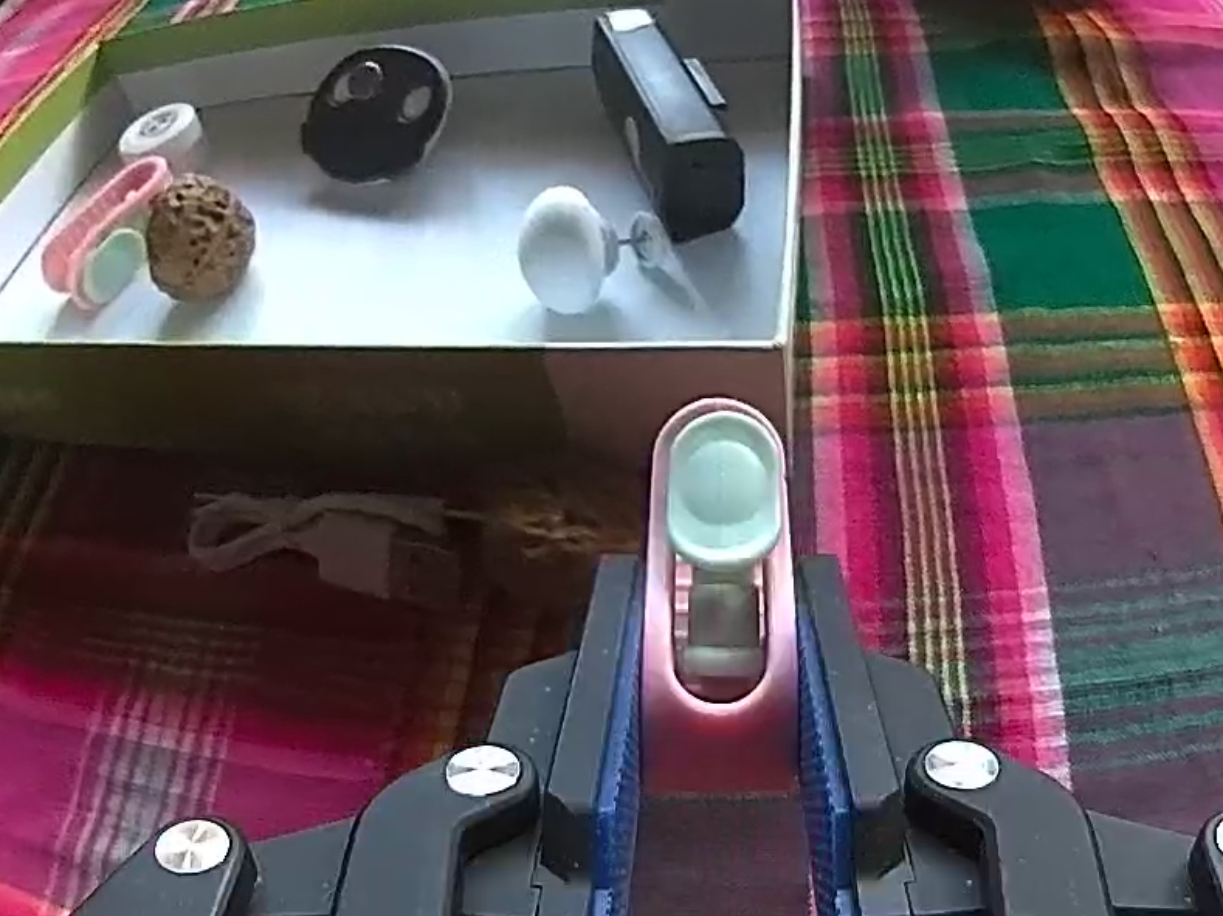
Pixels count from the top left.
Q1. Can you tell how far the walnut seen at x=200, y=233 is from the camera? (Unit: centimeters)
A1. 20.7 cm.

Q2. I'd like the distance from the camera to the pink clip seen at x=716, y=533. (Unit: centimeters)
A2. 11.5 cm.

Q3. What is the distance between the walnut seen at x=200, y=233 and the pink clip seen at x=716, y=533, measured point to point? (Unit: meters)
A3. 0.161 m.

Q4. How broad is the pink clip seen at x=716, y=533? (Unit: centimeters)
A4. 1.8 cm.

